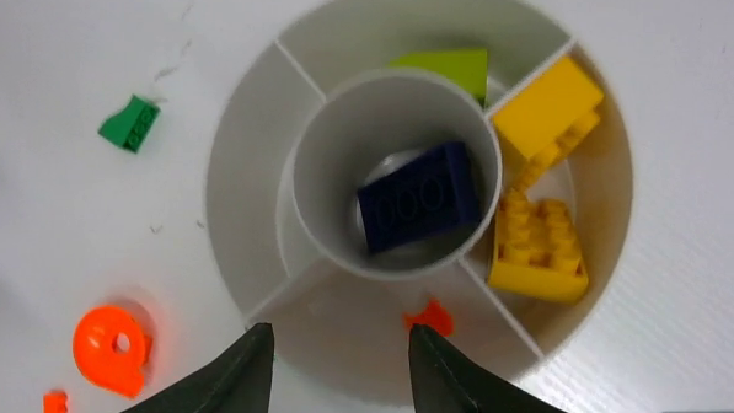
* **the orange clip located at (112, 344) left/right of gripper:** Left
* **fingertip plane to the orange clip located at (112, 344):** 72 millimeters
